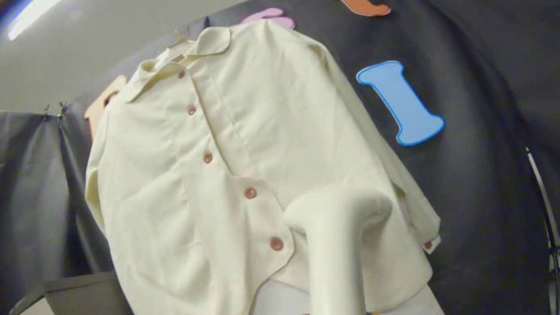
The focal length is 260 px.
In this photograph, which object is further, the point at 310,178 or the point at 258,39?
the point at 258,39

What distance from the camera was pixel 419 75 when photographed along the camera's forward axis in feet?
2.37

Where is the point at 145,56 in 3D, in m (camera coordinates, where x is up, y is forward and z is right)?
(0.534, 0.984, -0.620)

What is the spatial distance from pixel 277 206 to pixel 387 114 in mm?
543

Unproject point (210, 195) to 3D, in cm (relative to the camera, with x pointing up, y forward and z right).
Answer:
(-5.0, 32.0, -8.7)

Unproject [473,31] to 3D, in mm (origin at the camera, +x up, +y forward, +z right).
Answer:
(583, 673, 633)

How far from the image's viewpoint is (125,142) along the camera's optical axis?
15.83 inches

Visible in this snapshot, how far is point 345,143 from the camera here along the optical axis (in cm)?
31.5

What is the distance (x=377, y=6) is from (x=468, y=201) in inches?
35.18

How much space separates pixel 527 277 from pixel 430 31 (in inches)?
41.61

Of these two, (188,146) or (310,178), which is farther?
(188,146)

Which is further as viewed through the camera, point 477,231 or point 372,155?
point 477,231

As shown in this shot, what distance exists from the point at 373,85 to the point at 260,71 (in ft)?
1.50

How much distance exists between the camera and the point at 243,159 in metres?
0.34

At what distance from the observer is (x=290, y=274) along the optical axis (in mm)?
266

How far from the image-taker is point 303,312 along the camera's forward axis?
0.811 ft

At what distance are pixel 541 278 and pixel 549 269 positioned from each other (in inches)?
6.66

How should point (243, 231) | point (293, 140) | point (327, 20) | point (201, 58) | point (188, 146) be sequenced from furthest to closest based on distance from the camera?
point (327, 20)
point (201, 58)
point (188, 146)
point (293, 140)
point (243, 231)

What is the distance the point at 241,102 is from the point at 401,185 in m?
0.26

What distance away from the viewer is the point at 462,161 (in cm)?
61.6

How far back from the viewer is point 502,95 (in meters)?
0.62

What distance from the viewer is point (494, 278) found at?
0.53 m

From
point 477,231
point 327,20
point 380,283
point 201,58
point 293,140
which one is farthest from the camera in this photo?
point 327,20
